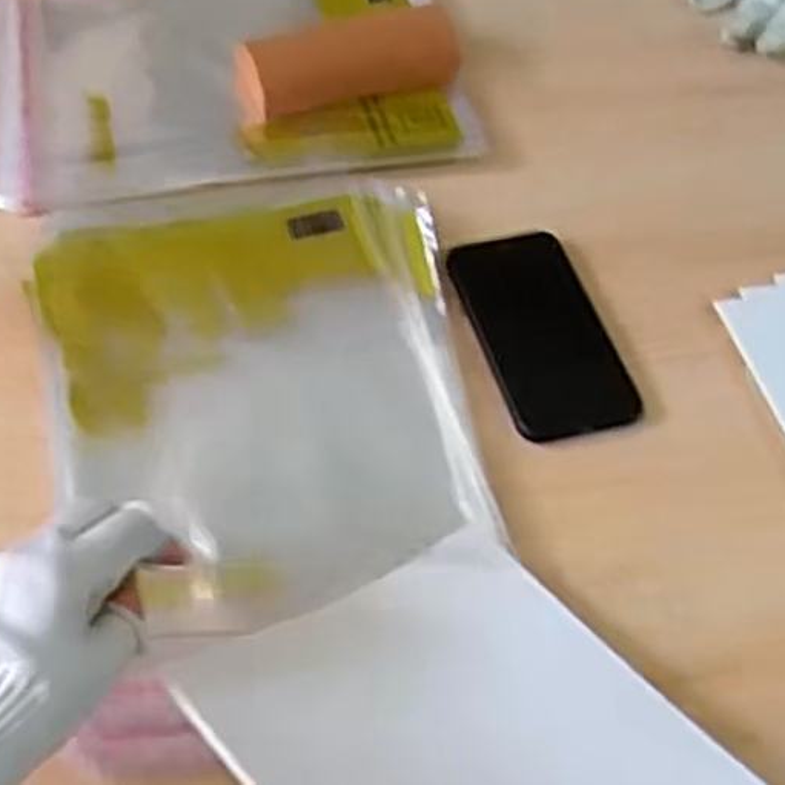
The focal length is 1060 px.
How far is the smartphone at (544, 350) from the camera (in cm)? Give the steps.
Edges: (499, 239), (588, 435)
True span across the line of sight ≈ 13.0 cm
Span in pixels = √((588 - 499)² + (435 - 239)²) = 215 px
Distance from the camera = focal length · true span / span in pixels = 1060 · 13.0 / 215 = 64.1 cm
